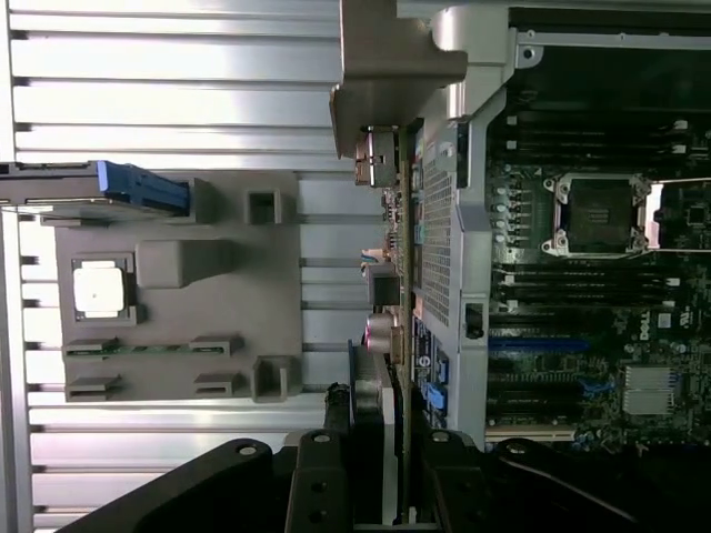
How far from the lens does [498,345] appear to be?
0.39m

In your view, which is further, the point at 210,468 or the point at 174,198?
the point at 174,198

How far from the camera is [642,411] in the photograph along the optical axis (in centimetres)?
39.8

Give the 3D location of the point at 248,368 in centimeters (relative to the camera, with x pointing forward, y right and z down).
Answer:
(40.4, -9.8, 8.9)

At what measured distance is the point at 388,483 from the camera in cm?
11.5

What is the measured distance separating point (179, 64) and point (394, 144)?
35.7 centimetres

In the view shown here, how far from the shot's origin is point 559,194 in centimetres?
38.4

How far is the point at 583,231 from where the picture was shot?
388 mm

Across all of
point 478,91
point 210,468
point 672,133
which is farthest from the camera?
point 672,133

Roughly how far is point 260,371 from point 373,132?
0.30m

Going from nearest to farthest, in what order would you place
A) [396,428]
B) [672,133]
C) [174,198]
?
[396,428] → [174,198] → [672,133]

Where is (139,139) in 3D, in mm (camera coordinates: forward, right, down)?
(394, -195, -120)

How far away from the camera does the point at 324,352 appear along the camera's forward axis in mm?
412

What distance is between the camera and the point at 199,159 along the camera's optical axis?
0.40 metres

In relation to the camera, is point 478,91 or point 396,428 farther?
point 478,91

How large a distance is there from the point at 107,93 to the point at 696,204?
541 millimetres

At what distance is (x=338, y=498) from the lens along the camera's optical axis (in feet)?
0.26

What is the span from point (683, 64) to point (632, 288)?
0.651 ft

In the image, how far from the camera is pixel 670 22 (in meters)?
0.23

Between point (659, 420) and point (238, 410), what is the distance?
1.297 ft

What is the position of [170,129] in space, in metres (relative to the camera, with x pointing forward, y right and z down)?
(0.394, -0.167, -0.129)

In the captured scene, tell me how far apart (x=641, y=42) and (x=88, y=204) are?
323 millimetres
